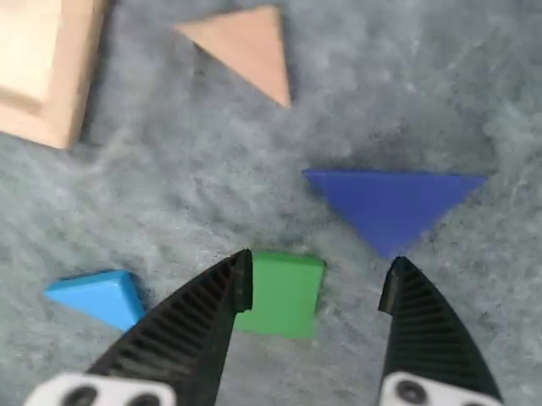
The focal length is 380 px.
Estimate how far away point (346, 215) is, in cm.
14.8
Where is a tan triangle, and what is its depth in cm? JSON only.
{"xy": [243, 40], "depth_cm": 12.9}
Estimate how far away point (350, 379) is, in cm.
18.3
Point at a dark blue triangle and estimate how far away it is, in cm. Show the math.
Location: (390, 207)
Endpoints: (391, 256), (395, 173)
Span in the image = √((395 − 391)² + (256 − 173)²) = 83 px
Real span ≈ 3.3 cm
Depth = focal length × real span / span in the image = 380 × 3.3 / 83 = 15.1 cm
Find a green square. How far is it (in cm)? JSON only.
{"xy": [286, 279], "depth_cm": 15.7}
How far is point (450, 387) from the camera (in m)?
0.072
